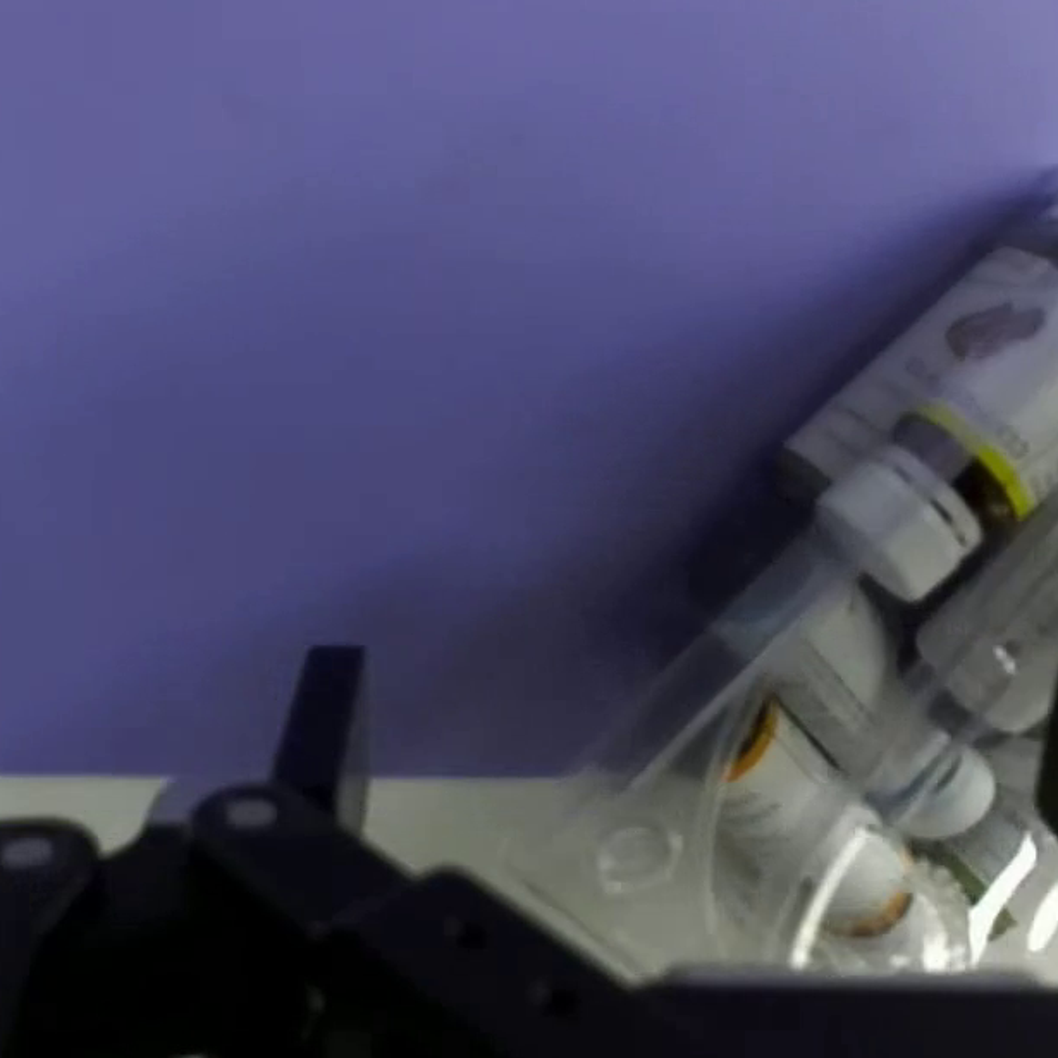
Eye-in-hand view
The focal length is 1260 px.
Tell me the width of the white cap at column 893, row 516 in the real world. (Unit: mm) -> around 21 millimetres
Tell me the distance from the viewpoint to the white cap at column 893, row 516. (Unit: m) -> around 0.186 metres
